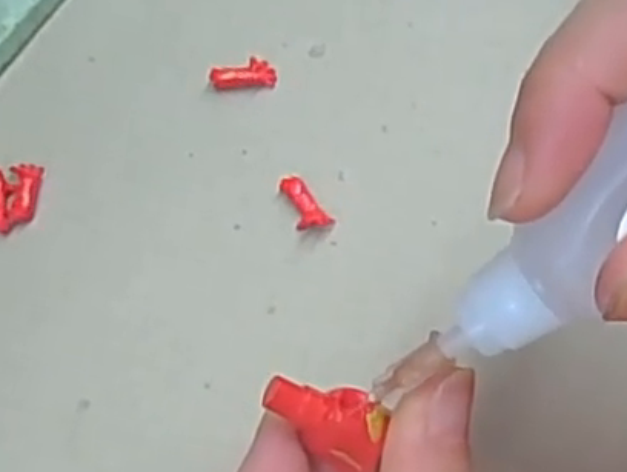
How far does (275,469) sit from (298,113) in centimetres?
18.2

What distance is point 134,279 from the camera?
32.6 centimetres

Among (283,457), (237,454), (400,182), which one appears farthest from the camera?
(400,182)

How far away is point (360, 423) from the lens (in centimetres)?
18.9

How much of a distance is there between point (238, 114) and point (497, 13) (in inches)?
3.98

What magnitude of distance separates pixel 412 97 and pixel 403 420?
185mm

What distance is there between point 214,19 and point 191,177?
0.212ft

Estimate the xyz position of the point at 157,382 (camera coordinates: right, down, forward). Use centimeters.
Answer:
(-4.8, 4.5, 31.0)

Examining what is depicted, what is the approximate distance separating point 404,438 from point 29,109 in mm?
223

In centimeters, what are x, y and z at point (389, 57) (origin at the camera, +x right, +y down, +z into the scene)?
(2.8, -6.5, 35.5)

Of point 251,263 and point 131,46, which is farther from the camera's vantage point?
point 131,46

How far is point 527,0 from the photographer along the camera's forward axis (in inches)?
13.97

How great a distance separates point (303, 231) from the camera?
0.33 m

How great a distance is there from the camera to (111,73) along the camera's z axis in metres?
0.36

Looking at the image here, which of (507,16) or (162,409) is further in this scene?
(507,16)

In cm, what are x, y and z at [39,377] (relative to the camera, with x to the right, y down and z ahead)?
(-8.5, 4.4, 31.2)

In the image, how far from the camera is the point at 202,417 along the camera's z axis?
0.30 m

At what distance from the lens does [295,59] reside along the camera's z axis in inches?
14.12

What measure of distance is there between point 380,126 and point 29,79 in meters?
0.13

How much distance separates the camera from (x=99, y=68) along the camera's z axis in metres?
0.36

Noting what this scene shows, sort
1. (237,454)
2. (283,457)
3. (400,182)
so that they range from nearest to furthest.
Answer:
1. (283,457)
2. (237,454)
3. (400,182)

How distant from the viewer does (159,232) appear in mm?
332

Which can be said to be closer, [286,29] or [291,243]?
[291,243]
